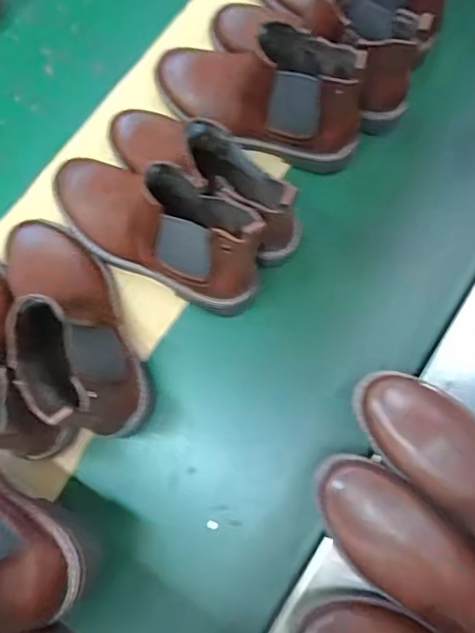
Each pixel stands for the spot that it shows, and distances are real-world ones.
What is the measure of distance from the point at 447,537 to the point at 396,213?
0.412 meters

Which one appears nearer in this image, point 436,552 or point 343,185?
point 436,552

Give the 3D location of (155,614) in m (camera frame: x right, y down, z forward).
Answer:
(-0.076, 0.286, 0.546)

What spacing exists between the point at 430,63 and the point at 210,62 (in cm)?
28.1

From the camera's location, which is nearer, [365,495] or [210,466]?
[365,495]

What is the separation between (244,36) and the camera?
639 millimetres

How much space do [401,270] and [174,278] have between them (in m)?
0.313

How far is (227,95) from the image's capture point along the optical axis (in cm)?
62.5

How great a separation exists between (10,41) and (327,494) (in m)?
0.703

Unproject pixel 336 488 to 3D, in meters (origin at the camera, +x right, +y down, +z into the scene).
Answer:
(0.097, 0.163, 0.514)

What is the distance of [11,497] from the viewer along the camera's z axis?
46.6 centimetres

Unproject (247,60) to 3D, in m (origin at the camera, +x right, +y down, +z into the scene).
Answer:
(0.014, -0.298, 0.592)

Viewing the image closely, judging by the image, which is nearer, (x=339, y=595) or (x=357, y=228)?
(x=339, y=595)

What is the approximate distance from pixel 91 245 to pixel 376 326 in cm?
36.9

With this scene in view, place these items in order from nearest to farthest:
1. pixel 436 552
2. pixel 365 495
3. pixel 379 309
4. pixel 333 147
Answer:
pixel 436 552 < pixel 365 495 < pixel 333 147 < pixel 379 309

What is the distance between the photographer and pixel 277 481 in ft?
2.006

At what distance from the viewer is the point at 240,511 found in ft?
1.958

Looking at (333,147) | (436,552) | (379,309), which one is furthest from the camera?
(379,309)

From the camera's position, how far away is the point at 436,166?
2.220 ft

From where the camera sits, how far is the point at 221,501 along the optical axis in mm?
597

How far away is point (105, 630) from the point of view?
20.89 inches

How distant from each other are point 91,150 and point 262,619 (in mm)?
578

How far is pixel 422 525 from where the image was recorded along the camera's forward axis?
46.2cm
